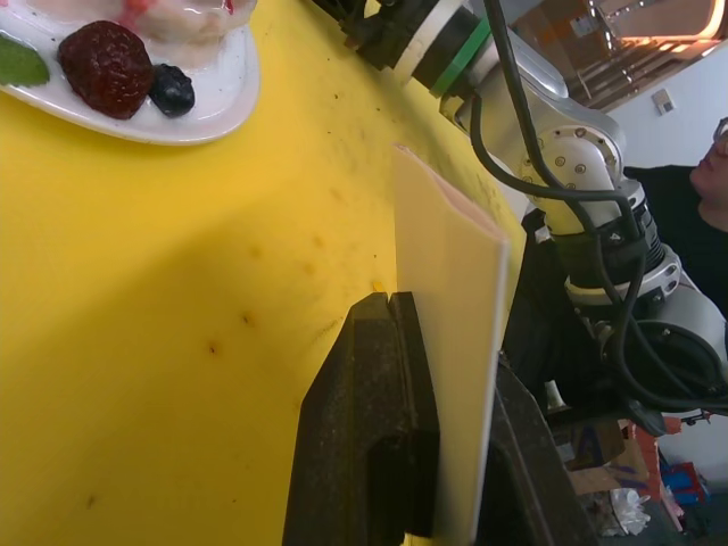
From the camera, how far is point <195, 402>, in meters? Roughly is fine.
0.11m or so.
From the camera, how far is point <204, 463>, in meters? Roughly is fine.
0.10m or so.
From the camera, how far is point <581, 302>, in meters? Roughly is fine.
0.30m or so.
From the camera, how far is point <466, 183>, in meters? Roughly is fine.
0.34m or so.
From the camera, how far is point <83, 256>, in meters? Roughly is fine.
0.10m or so.
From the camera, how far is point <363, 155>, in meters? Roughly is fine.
0.23m or so.
